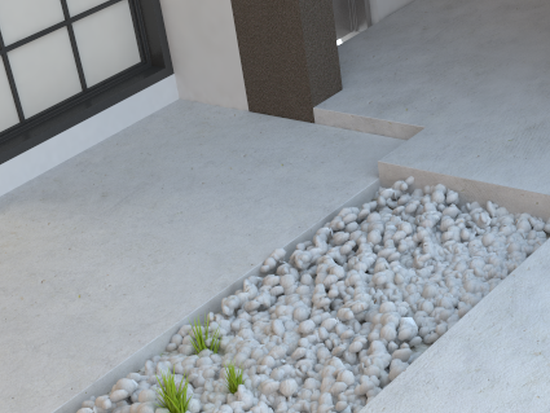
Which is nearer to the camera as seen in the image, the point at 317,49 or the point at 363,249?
the point at 363,249

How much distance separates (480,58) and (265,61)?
2.60ft

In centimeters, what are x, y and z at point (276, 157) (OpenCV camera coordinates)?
(0, -16, 387)

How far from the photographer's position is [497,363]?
2547 millimetres

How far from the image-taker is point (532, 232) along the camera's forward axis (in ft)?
10.5

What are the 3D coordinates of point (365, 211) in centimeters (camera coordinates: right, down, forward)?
(27, 2, 339)

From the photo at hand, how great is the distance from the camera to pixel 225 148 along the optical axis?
158 inches

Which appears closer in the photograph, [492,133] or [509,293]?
[509,293]

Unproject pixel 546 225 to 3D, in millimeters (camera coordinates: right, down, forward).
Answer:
(762, 56, 3223)

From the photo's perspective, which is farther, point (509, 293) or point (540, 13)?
point (540, 13)

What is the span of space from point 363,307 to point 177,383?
0.51m

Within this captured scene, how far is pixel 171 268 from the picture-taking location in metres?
3.28

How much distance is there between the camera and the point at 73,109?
4165mm

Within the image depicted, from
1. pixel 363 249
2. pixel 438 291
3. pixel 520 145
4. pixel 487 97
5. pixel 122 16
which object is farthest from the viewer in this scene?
pixel 122 16

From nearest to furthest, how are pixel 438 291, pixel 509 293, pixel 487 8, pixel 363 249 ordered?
pixel 509 293
pixel 438 291
pixel 363 249
pixel 487 8

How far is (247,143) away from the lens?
158 inches

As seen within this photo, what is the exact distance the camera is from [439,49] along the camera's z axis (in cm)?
439

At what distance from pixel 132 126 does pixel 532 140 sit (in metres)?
1.53

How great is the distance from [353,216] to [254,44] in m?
1.00

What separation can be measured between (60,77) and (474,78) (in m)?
1.47

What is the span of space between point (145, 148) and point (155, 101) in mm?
354

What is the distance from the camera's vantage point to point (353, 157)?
3.78 m

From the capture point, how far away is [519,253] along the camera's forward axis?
311 cm
